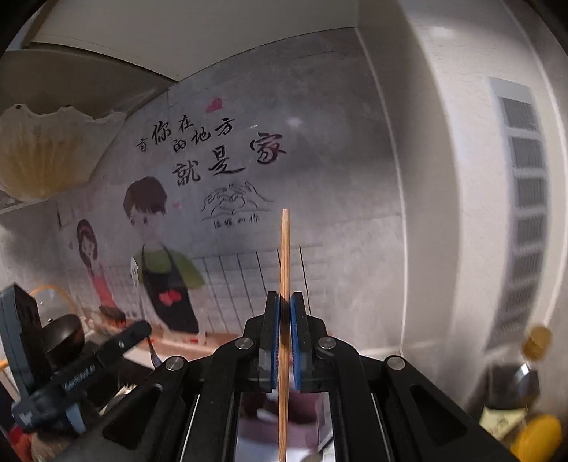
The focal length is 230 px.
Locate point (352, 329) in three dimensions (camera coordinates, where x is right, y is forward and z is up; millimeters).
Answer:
(137, 403, -194)

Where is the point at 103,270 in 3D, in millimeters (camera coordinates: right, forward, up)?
(-606, 570, -124)

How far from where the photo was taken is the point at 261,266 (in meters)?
0.416

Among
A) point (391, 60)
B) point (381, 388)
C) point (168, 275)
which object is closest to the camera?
point (381, 388)

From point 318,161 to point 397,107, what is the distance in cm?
15.4

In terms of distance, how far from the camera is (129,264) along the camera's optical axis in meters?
0.518

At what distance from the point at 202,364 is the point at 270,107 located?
376 millimetres

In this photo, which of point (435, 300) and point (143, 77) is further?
point (143, 77)

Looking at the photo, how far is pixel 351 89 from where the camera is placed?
0.997 feet

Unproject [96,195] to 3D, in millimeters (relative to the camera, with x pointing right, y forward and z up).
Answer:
(-566, 501, 114)

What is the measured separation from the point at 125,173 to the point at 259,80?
38.8 centimetres

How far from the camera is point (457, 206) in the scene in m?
0.147

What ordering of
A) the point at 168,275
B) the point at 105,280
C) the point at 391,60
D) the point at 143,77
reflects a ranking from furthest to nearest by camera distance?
the point at 105,280, the point at 168,275, the point at 143,77, the point at 391,60

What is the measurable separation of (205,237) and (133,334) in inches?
11.27

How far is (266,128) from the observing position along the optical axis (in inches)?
13.86

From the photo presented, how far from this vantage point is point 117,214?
0.488 m

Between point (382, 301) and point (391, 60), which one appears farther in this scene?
point (382, 301)

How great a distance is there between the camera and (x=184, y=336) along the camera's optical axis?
0.529 m

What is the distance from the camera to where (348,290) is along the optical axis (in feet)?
1.267

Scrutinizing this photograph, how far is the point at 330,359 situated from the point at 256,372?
0.086ft

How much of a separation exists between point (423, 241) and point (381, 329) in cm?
22.4

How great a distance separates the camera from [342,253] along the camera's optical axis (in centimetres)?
37.3

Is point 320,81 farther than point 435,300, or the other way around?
point 320,81
